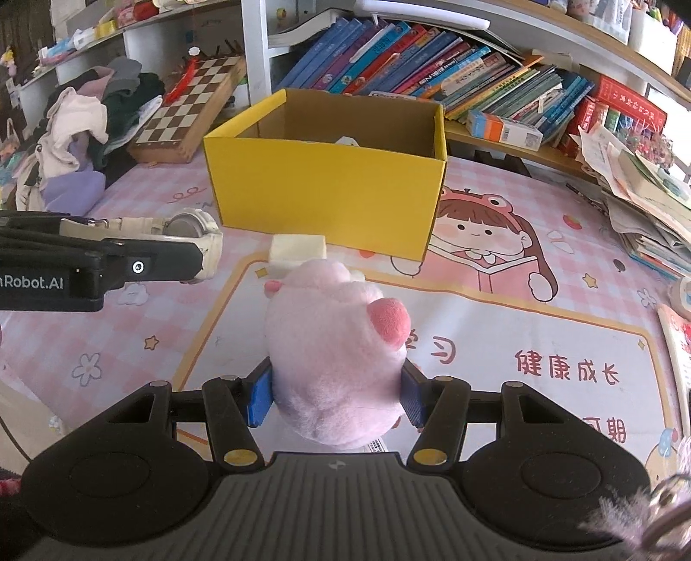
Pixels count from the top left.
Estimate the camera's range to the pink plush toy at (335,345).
11.4 cm
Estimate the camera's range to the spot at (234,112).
63.0 cm
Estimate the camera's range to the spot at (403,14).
35.0 cm
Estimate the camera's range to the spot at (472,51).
43.0 cm
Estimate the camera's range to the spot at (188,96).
50.3 cm
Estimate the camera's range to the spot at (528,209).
41.9 cm
